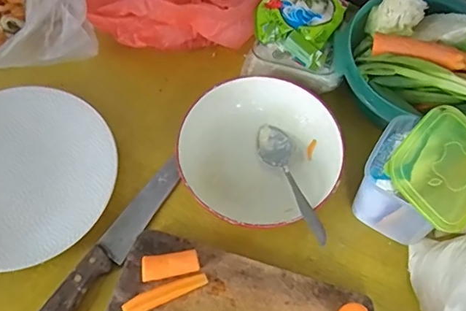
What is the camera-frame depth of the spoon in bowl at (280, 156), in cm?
51.9
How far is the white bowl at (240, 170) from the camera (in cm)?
54.1
